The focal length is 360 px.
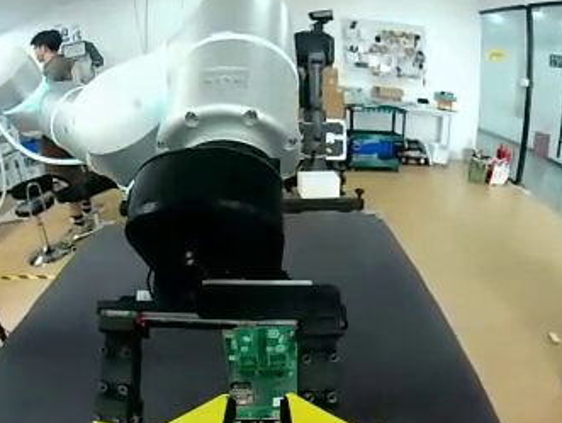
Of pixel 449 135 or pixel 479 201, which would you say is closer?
pixel 479 201

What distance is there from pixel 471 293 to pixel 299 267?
1.531 metres

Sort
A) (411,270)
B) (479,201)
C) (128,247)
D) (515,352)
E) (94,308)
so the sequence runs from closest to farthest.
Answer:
(94,308), (411,270), (128,247), (515,352), (479,201)

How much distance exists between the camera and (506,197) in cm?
312.1

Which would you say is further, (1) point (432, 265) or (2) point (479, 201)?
(2) point (479, 201)

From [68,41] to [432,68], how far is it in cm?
435.7

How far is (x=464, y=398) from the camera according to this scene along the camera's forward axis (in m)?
0.326

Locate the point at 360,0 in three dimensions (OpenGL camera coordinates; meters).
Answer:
(0.912, 2.474, -3.570)

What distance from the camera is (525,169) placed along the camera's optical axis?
3541mm

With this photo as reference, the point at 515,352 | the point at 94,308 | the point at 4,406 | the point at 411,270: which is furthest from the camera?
the point at 515,352

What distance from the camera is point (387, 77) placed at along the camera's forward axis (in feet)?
12.869

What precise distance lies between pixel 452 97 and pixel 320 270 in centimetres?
420.2

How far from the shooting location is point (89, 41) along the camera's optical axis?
11.393 ft

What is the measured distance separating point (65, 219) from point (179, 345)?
310.3 cm

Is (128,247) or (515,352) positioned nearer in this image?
(128,247)

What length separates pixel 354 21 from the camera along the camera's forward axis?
3.660 m

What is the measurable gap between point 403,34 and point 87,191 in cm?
372.7

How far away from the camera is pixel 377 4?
141.35 inches

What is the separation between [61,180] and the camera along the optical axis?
2.035 metres

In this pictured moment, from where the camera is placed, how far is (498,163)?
3.443 m

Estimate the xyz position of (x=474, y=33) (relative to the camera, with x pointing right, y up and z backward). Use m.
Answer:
(2.451, 2.403, -3.731)

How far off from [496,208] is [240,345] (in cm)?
328.4

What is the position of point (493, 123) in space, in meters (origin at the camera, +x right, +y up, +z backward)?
(2.694, 1.235, -3.946)
